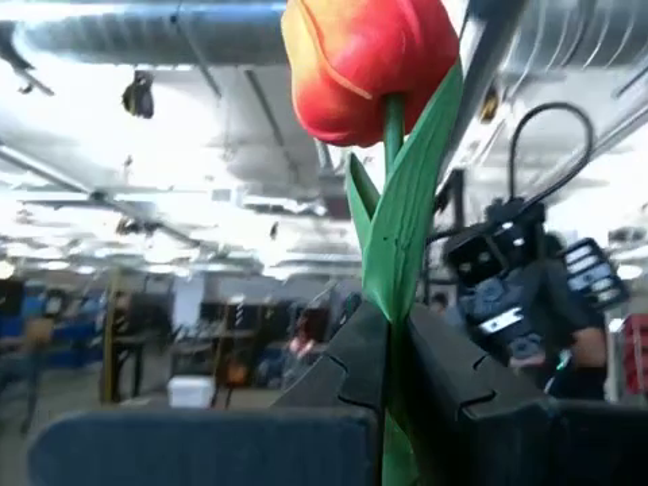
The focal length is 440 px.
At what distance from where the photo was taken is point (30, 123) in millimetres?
3943

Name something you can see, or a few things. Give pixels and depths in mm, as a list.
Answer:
- blossom (365, 61): 98 mm

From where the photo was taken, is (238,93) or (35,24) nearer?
(35,24)

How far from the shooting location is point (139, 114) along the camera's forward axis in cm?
368.2

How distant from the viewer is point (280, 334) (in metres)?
5.449

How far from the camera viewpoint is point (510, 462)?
0.144ft

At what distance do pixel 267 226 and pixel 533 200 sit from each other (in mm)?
5141

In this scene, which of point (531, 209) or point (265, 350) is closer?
point (531, 209)

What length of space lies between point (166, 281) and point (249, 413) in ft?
19.364

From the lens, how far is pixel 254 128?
3.876m

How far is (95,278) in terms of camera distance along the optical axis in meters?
5.590

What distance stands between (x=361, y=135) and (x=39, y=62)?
10.193 ft

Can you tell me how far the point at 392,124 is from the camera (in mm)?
105

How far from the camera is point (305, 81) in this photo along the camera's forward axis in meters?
0.107

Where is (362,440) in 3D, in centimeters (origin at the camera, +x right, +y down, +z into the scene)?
(0.3, 1.6, 3.5)

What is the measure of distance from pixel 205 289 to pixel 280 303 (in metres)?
0.942

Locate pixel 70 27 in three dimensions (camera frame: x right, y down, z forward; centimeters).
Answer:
(-129.3, -110.4, 232.5)

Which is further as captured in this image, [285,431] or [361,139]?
[361,139]
